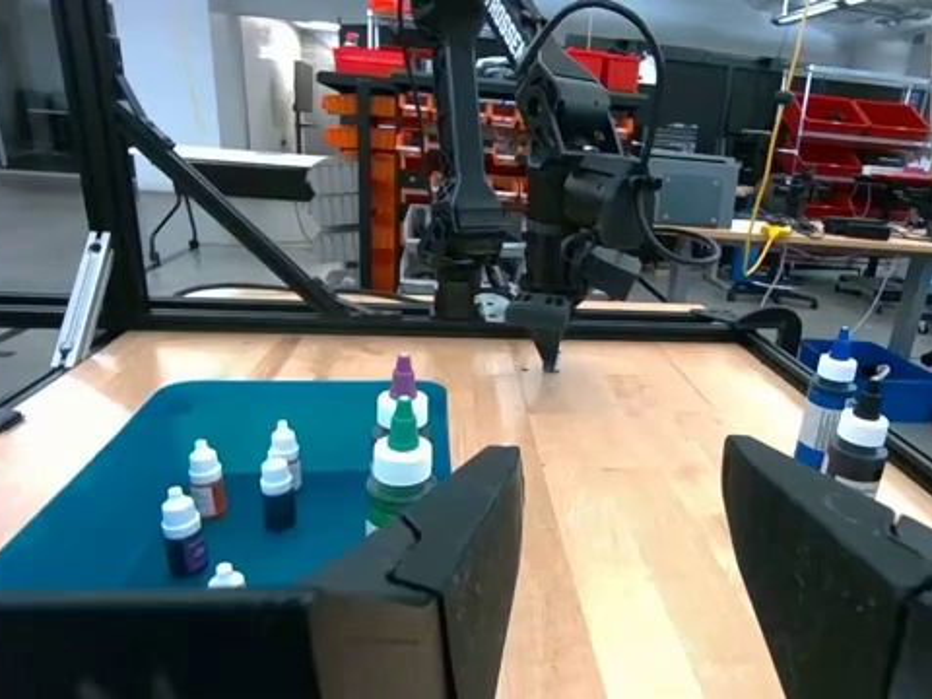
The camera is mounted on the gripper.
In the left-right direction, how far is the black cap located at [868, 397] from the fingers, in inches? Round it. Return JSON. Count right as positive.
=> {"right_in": 7}
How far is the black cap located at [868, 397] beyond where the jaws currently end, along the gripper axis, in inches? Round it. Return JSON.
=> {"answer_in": 10}
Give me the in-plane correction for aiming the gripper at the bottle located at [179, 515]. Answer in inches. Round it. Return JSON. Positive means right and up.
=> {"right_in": -8, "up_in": -5}
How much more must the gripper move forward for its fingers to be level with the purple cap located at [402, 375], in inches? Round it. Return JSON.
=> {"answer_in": 9}
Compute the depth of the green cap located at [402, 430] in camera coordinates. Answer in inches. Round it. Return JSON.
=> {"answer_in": 12}
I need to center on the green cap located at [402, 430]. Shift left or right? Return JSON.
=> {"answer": "left"}
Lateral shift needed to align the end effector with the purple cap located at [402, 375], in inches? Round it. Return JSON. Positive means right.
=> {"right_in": -4}
